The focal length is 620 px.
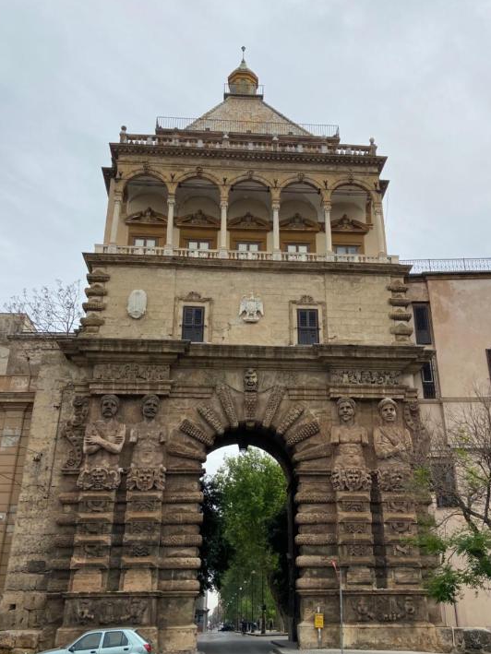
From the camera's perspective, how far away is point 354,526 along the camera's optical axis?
2207 centimetres

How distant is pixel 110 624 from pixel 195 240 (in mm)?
16812

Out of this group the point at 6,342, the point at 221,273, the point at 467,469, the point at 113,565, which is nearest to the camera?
the point at 467,469

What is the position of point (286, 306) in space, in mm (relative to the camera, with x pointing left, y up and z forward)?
(-1748, 864, 26094)

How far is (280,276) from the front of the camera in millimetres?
26669

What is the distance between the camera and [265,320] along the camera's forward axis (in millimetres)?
25805

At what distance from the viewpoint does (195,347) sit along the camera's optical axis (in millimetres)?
24405

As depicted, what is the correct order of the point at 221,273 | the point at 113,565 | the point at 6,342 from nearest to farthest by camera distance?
the point at 113,565 → the point at 221,273 → the point at 6,342

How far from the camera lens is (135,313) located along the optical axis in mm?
25500

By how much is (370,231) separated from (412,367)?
8020 millimetres

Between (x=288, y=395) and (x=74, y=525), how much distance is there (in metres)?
9.27

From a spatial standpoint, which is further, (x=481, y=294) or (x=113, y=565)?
(x=481, y=294)

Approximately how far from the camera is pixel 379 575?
864 inches

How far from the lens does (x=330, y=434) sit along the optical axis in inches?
933

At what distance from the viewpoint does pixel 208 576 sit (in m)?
36.6

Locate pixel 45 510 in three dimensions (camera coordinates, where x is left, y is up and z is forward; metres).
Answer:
(7.34, -6.76, 22.84)

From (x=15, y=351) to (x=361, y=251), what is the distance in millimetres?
17591

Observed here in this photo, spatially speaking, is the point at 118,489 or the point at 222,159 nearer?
the point at 118,489

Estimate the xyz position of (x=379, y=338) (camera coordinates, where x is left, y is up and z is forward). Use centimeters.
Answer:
(-563, -46, 2563)

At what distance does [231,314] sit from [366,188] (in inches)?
362

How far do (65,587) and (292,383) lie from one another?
36.1ft

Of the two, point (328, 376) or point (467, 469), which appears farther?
point (328, 376)

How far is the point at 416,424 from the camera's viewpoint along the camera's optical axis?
948 inches
